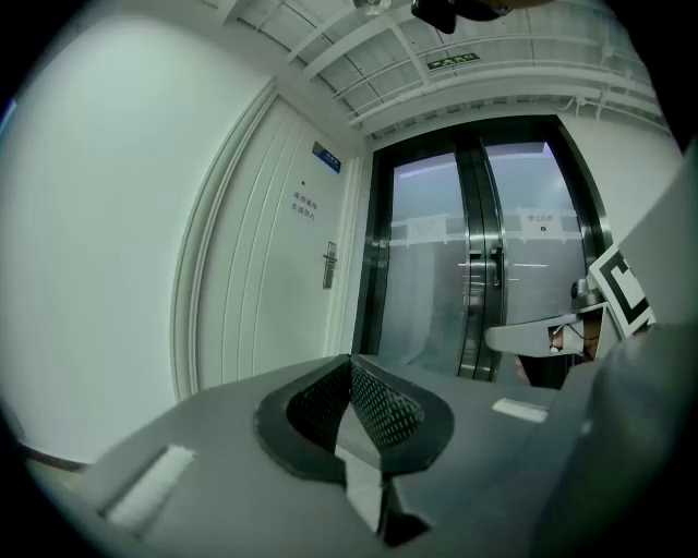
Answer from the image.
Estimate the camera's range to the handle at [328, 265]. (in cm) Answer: Looking through the camera, the handle at [328, 265] is about 113.3cm away.
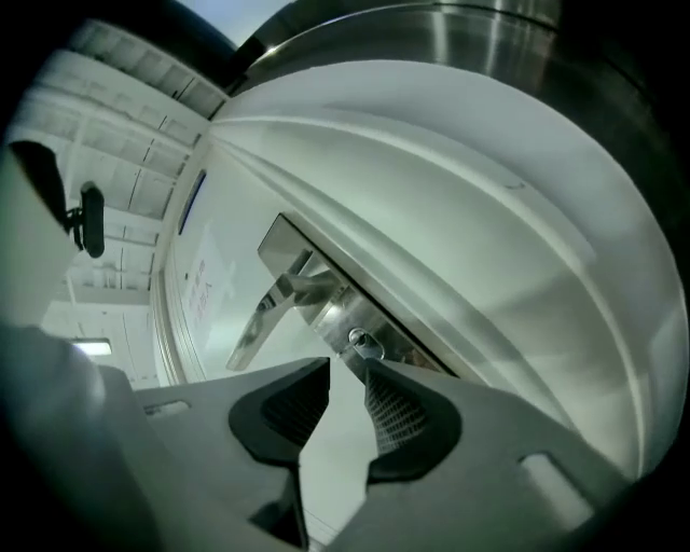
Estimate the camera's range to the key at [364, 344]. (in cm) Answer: Looking through the camera, the key at [364, 344] is about 14.4cm away.
